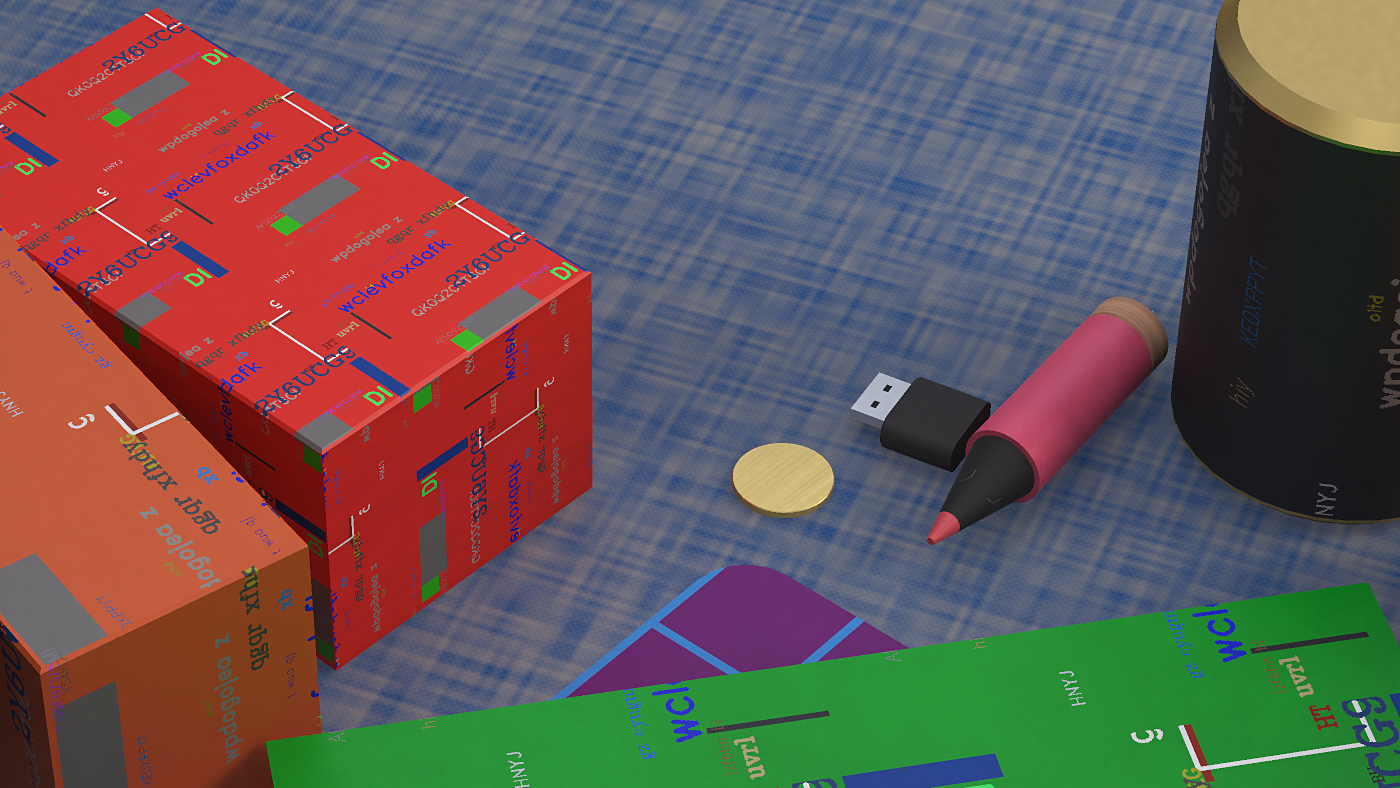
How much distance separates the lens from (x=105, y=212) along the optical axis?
0.847m

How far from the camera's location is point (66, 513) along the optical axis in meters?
0.763

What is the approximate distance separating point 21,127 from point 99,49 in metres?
0.032

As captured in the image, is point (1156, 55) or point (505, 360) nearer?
point (505, 360)

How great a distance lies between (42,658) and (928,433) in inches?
8.97

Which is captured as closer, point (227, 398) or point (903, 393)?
point (227, 398)

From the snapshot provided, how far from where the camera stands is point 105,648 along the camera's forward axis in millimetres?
739

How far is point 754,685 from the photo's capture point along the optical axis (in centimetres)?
79.5

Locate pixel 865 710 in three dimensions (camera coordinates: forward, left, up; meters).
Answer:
(0.791, -0.033, -0.063)

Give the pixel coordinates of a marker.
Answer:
(1054, 413)

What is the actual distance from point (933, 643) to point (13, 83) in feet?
0.950

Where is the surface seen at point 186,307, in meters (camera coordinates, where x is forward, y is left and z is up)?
(0.824, 0.106, 0.018)

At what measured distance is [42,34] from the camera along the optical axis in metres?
0.998

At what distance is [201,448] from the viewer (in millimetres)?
778

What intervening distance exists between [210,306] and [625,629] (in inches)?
4.36

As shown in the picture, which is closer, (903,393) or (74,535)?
(74,535)

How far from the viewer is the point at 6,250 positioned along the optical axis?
82.2cm

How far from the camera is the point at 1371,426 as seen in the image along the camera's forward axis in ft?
2.779

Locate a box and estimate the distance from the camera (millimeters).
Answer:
(310,312), 824 millimeters
